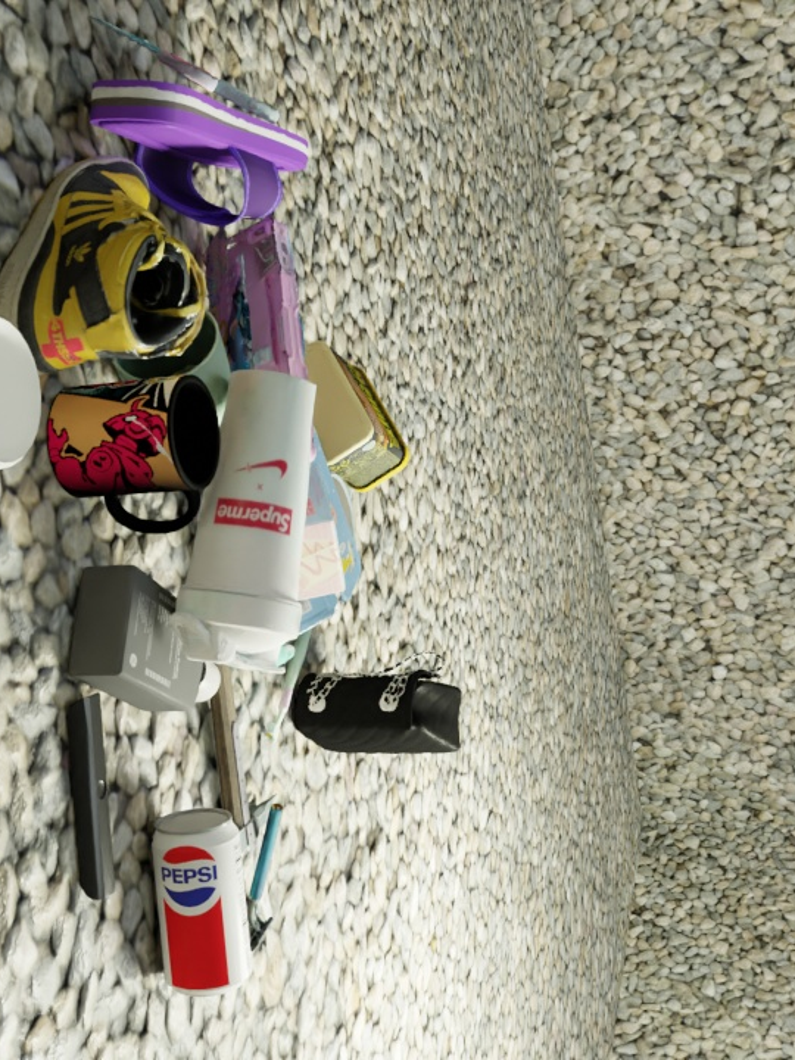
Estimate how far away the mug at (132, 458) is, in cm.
97.9
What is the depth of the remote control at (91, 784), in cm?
97.3
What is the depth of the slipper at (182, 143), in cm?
109.4
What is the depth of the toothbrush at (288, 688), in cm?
133.5
